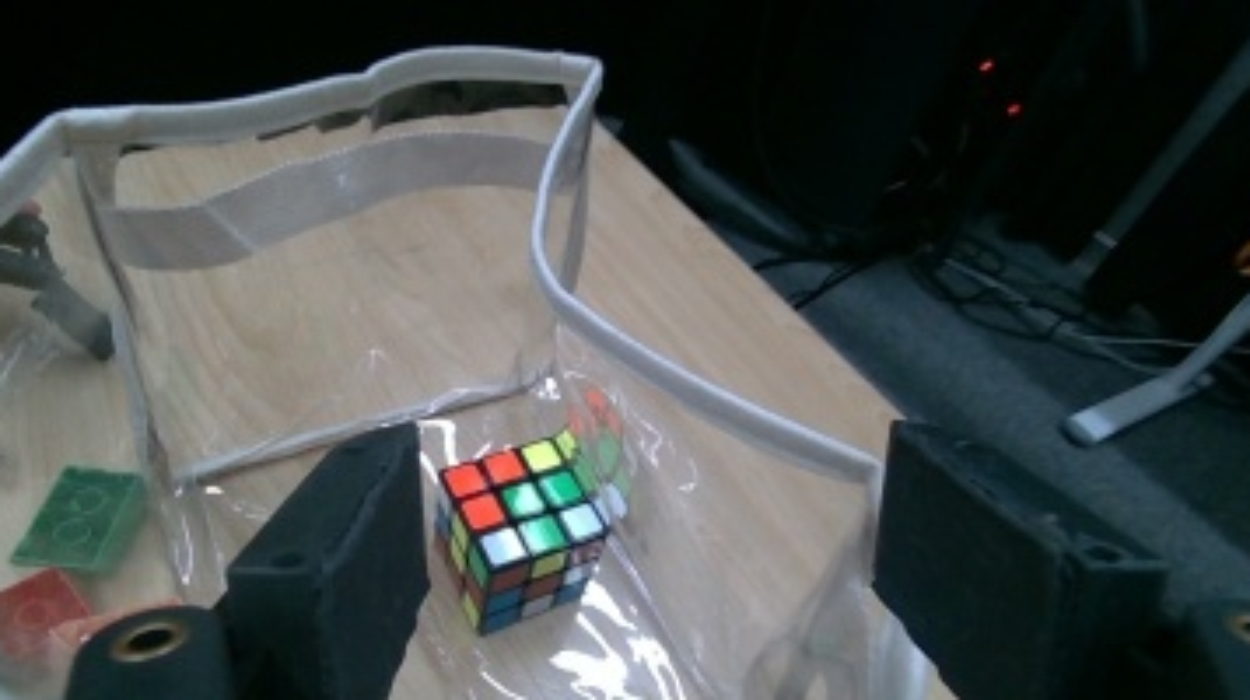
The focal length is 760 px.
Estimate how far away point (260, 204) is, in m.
0.252
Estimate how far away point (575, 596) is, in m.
0.355
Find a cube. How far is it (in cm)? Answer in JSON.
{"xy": [519, 523], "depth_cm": 31.5}
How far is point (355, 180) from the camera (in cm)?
28.0
